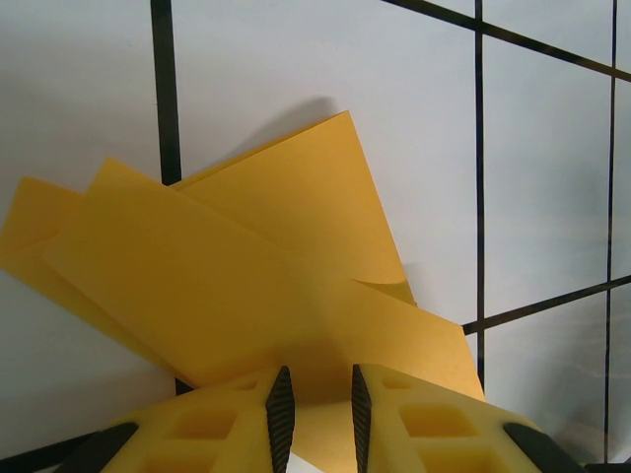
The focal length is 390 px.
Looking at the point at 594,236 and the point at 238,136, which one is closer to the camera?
the point at 238,136

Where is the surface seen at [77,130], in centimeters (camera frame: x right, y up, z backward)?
(-4.2, 1.9, -6.9)

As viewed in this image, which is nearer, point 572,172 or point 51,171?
point 51,171

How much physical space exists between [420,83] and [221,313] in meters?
0.09

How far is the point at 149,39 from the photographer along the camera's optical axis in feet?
0.25

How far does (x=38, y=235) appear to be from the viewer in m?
0.07

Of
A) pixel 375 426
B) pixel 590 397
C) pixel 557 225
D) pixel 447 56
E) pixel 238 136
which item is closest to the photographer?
pixel 375 426

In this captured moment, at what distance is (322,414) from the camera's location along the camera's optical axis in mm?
96

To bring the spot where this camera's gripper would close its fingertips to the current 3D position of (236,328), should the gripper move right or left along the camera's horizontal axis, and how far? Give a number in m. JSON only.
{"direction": "left", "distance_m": 0.018}

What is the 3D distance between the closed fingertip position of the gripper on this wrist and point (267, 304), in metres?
0.02

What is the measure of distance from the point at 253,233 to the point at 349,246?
27mm

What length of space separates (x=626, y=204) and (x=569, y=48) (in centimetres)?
8.8

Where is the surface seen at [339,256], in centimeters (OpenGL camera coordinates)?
(0.6, -0.4, -9.8)

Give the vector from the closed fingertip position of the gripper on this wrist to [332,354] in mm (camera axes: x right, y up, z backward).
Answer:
(3, 6, -2)

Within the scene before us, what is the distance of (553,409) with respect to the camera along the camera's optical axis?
0.16m

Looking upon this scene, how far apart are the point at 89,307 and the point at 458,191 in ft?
0.35

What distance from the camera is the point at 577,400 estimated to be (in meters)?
0.17

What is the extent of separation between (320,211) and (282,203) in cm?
1.1

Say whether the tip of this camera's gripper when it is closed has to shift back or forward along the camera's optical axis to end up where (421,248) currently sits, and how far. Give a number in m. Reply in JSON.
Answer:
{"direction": "forward", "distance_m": 0.023}

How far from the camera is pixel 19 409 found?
67 mm

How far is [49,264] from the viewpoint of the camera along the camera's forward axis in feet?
0.22

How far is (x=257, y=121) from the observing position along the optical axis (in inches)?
3.45

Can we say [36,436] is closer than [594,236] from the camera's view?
Yes

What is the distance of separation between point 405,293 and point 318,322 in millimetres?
31

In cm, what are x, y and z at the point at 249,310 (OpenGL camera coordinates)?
(-1.4, -1.6, -8.5)

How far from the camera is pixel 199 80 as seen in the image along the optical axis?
0.264 feet

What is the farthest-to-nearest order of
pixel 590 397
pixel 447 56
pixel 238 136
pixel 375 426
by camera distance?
pixel 590 397, pixel 447 56, pixel 238 136, pixel 375 426
